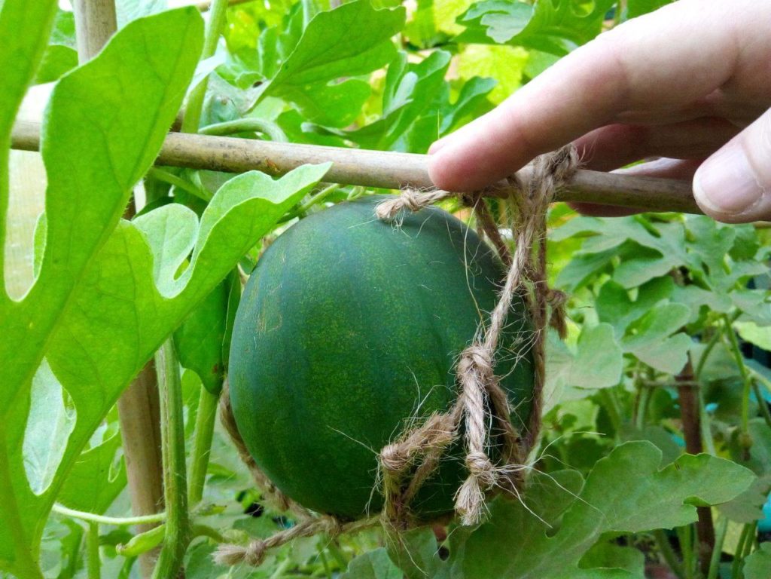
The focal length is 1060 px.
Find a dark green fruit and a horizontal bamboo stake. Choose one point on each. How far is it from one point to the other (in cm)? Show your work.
Dark green fruit: at (364, 350), depth ≈ 25.6 cm
Horizontal bamboo stake: at (382, 167), depth ≈ 26.9 cm
Gap across the image ≈ 4.6 cm
Depth gap = 26.9 - 25.6 = 1.3 cm
Total distance = √(gap across the image² + depth gap²) = √(4.6² + 1.3²) = 4.8 cm
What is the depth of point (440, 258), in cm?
27.1
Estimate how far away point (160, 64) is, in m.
0.21
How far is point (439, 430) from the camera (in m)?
0.24
